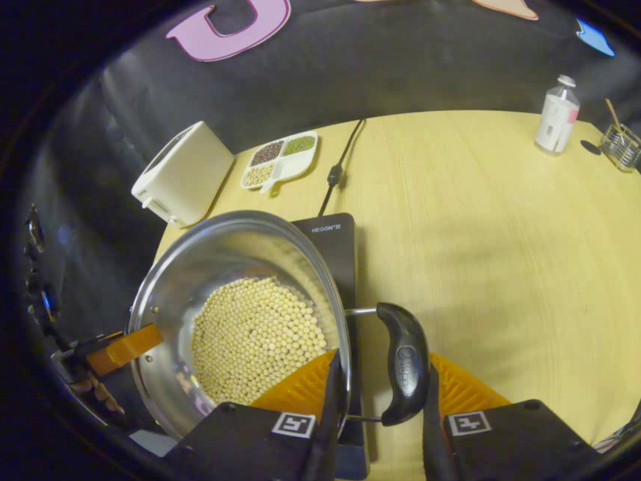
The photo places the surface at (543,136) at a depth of 251 mm.
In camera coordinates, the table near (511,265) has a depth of 220 mm.
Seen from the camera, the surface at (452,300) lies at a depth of 232 mm.
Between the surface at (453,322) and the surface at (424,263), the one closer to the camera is the surface at (453,322).
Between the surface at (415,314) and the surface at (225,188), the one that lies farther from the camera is the surface at (225,188).
